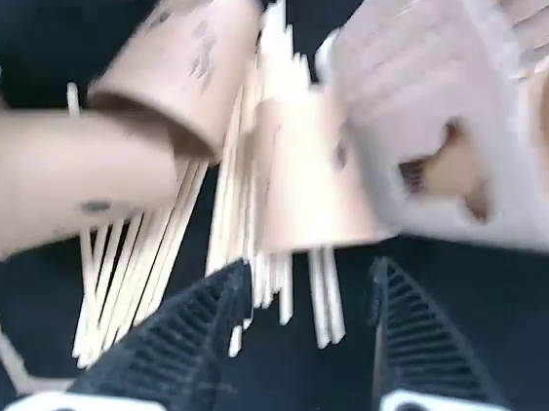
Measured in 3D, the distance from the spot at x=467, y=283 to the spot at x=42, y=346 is 27 cm.
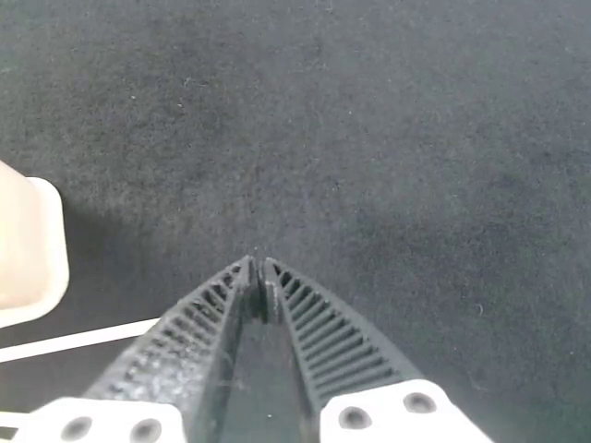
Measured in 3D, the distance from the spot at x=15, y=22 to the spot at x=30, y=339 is 18 cm.
